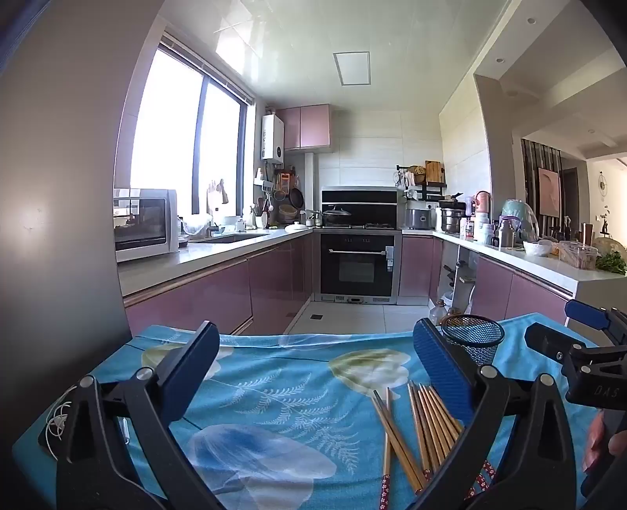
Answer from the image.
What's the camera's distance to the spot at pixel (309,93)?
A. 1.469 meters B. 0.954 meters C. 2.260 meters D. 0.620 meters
C
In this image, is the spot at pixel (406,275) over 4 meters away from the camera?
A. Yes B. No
B
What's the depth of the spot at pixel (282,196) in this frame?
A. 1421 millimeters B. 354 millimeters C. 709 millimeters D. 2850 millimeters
D
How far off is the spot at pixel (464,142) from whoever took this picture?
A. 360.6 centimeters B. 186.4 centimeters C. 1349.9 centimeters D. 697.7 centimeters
B
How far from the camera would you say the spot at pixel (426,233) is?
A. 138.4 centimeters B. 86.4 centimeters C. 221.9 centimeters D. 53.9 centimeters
C
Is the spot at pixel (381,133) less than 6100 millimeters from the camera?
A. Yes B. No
A
